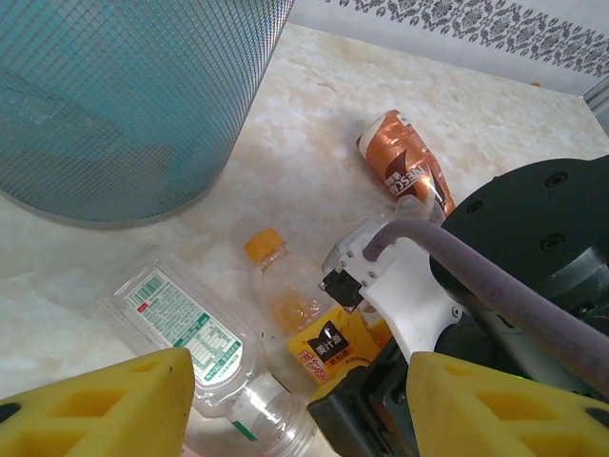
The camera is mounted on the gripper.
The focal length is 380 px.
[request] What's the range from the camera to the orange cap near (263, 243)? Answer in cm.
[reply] 32 cm
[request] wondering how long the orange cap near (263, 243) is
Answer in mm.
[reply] 32 mm
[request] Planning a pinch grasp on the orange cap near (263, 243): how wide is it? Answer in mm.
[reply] 20 mm
